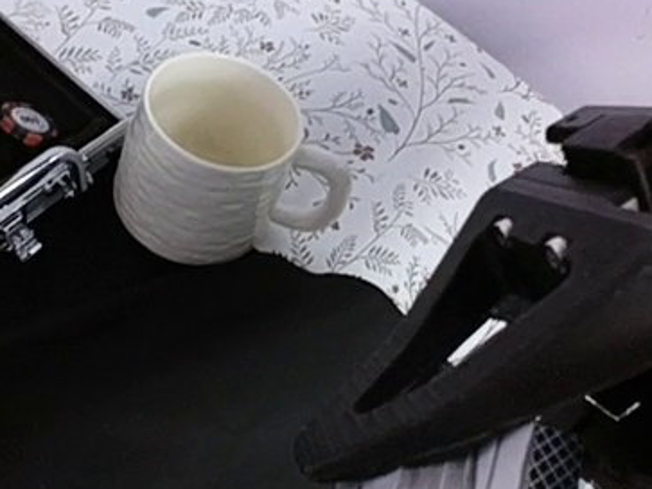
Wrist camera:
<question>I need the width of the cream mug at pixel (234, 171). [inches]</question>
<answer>4.5 inches.</answer>
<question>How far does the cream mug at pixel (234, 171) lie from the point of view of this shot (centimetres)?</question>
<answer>29.7 centimetres.</answer>
